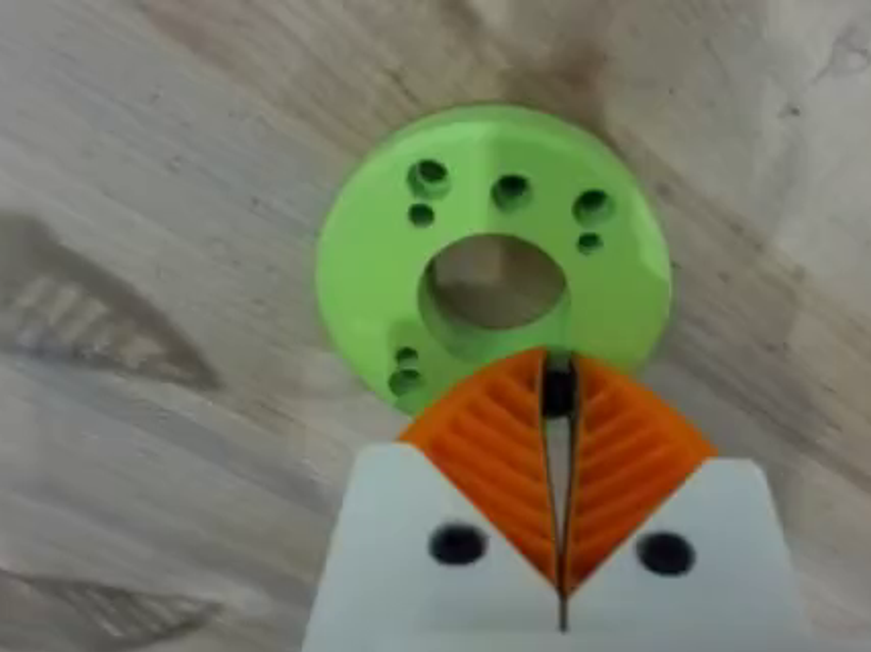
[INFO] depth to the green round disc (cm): 15.0
